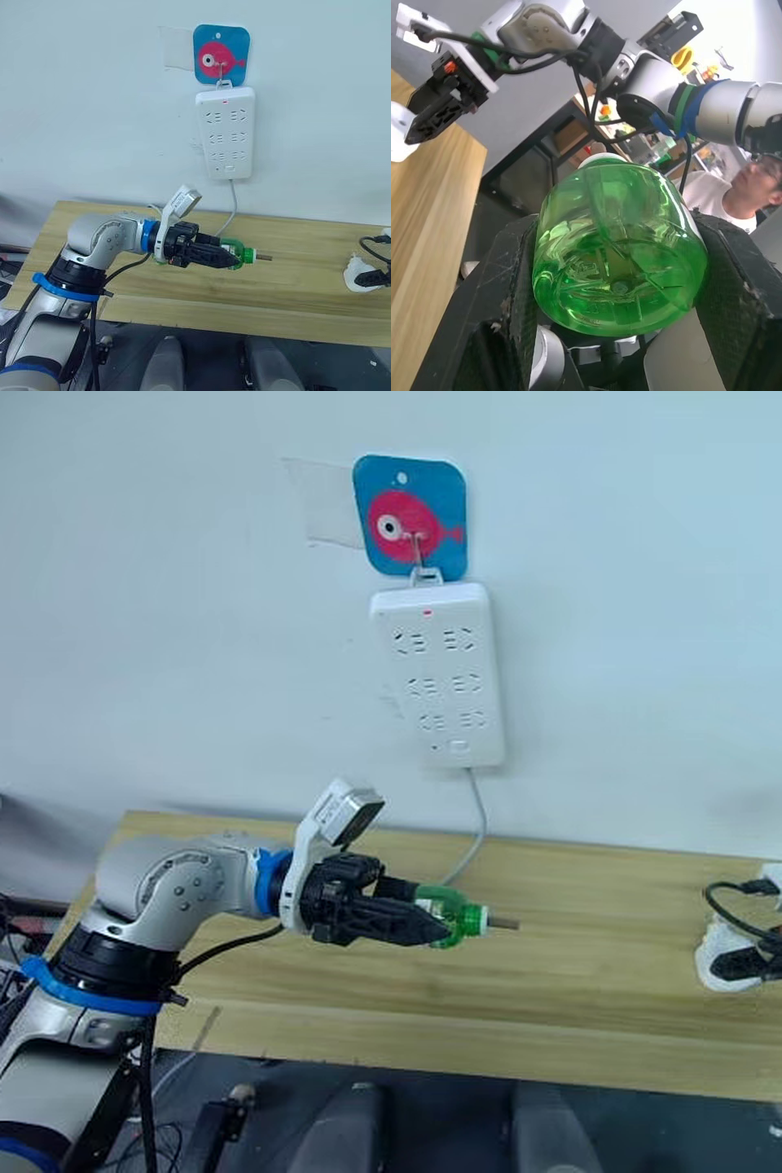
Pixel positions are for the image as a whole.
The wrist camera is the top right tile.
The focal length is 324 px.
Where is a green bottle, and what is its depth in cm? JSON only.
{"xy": [615, 248], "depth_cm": 7.1}
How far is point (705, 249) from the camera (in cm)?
7.4
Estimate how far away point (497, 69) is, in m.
0.325
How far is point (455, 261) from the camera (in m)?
0.350
